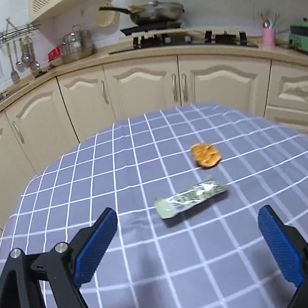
> Which of these two is further from the camera: the orange peel at (x=205, y=154), the green wrapper at (x=190, y=198)?
the orange peel
> Need depth of the spot at (x=231, y=51) from the camera.
~24.6 in
> How far away does the spot at (x=63, y=119) sit from the point where this was shot?
~45.2 in
